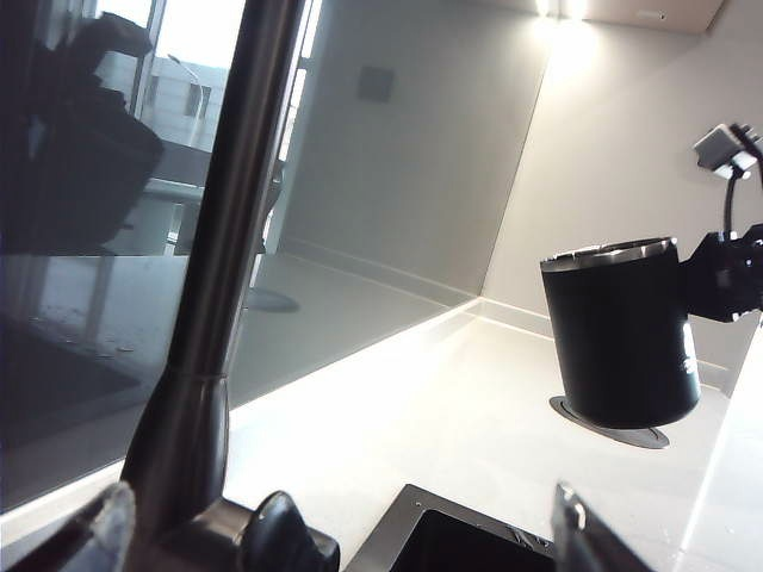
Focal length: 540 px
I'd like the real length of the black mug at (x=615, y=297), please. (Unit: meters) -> About 0.117 m.
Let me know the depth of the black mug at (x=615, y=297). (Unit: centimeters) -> About 34.0 cm.
